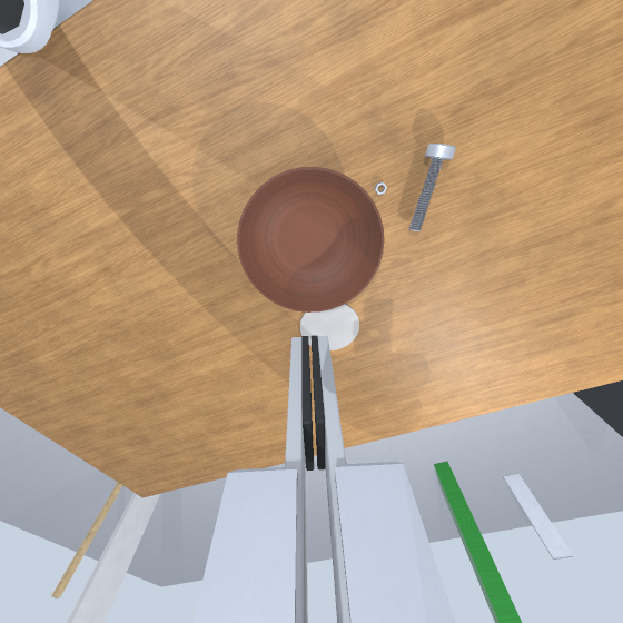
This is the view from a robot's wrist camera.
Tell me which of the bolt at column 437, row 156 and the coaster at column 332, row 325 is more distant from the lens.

coaster

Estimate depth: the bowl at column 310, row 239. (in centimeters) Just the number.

35.9

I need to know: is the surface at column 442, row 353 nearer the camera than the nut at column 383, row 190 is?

no

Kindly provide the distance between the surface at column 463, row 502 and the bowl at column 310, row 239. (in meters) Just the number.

2.663

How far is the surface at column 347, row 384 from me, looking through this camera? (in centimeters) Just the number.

51.4

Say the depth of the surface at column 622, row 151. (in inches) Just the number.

12.4

